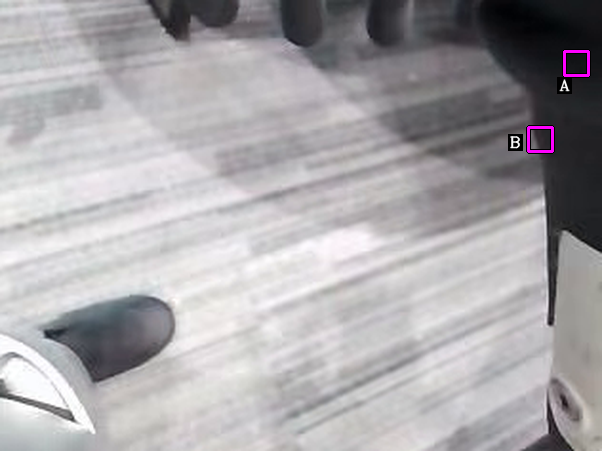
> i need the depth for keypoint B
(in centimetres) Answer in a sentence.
Its depth is about 6.7 cm.
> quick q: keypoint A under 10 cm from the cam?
Yes.
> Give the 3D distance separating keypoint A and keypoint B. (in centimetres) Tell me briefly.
Somewhere around 1.5 cm.
